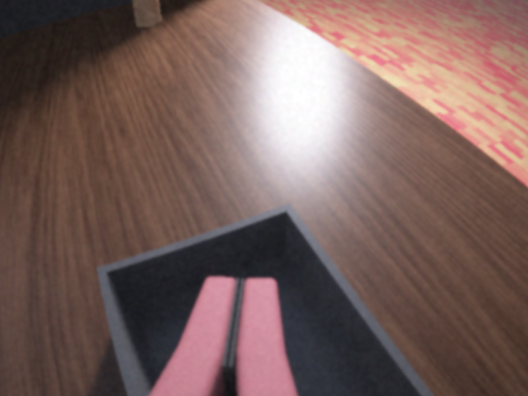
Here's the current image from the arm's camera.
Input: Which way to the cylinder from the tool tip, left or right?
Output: Horizontally, the cylinder is offset from the gripper to the left.
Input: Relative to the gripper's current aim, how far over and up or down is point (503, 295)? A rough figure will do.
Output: Pointing the fingers straight at point (503, 295) calls for a shift of 127 mm right and 49 mm down.
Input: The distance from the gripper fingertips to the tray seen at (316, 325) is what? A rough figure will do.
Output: The Euclidean distance from the gripper fingertips to the tray is 71 mm.
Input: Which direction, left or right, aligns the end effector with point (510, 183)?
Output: Relative to the end effector, point (510, 183) falls on the right.
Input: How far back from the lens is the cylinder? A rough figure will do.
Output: Relative to the camera, the cylinder sits at a depth of 441 mm.
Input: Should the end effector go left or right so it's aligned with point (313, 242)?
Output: Compared with the jaws, point (313, 242) is off to the right.
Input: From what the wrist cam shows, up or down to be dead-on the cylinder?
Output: The gripper, to aim squarely at the cylinder, must move in the image up.
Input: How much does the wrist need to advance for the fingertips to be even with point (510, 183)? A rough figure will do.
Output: The approach depth from the fingertips to point (510, 183) is about 132 mm.
